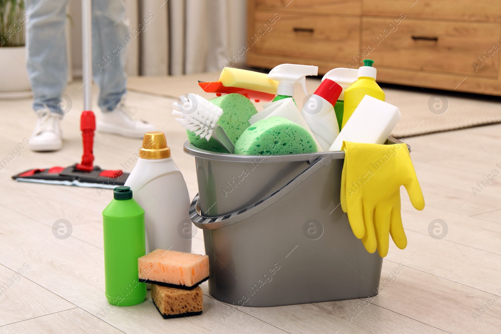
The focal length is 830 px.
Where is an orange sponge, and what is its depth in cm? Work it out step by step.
Location: (173, 269)
Opposite edges: (137, 267), (208, 270)
Apparent size = √((208 - 137)² + (270 - 267)²) = 71 px
Real size ≈ 11.3 cm
Distance from the camera = focal length × real size / apparent size = 830 × 11.3 / 71 = 132.1 cm
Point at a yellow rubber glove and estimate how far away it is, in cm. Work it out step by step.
Location: (378, 192)
Opposite edges: (374, 143), (382, 257)
Apparent size = √((382 - 374)² + (257 - 143)²) = 114 px
Real size ≈ 17.8 cm
Distance from the camera = focal length × real size / apparent size = 830 × 17.8 / 114 = 129.6 cm
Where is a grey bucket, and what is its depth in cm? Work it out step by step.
Location: (278, 229)
Opposite edges: (184, 148), (376, 294)
Apparent size = √((376 - 184)² + (294 - 148)²) = 241 px
Real size ≈ 38.9 cm
Distance from the camera = focal length × real size / apparent size = 830 × 38.9 / 241 = 134.0 cm
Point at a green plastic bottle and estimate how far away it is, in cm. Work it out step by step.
Location: (124, 249)
Opposite edges: (122, 186), (124, 305)
Apparent size = √((124 - 122)² + (305 - 186)²) = 119 px
Real size ≈ 19.3 cm
Distance from the camera = focal length × real size / apparent size = 830 × 19.3 / 119 = 134.6 cm
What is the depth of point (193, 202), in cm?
145.3
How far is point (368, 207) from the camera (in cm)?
131.5
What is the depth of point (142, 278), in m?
1.34
